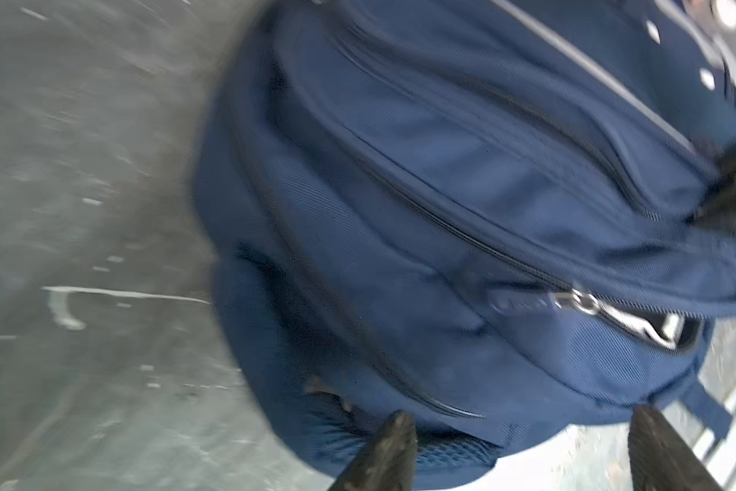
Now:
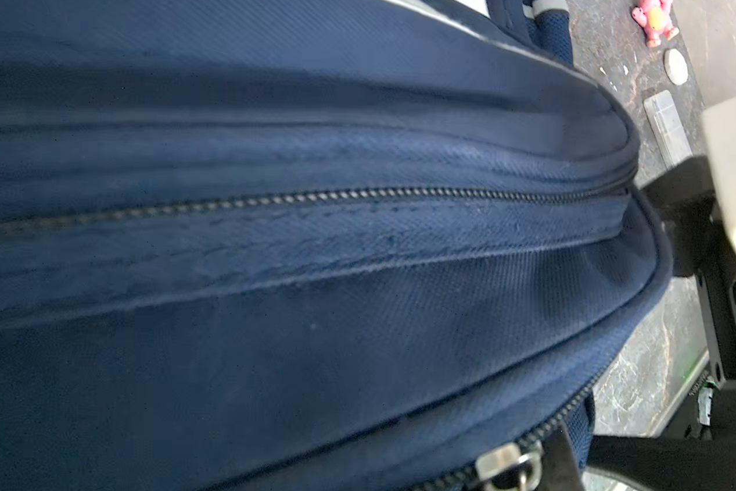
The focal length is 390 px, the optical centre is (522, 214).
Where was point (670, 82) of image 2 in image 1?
[722, 28]
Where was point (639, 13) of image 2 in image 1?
out of view
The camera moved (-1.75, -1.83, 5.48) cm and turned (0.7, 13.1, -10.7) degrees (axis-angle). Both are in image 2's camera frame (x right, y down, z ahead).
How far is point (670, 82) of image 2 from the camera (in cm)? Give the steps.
Same point in image 1: (722, 28)
Lens distortion: small, but non-square pixels can throw off triangulation
Depth ~ 52.7 cm
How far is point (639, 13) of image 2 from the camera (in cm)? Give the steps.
Same point in image 1: out of view, so can't triangulate
Depth ~ 48.8 cm
